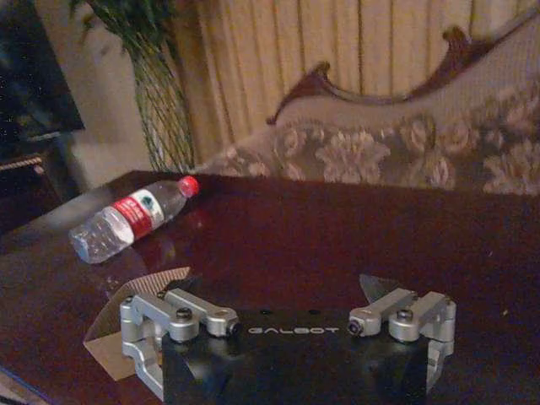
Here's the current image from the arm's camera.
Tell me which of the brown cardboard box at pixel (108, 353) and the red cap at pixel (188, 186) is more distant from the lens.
the red cap
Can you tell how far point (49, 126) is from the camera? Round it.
2.07 m
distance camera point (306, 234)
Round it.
0.44 m
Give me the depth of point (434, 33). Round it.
1.79 m
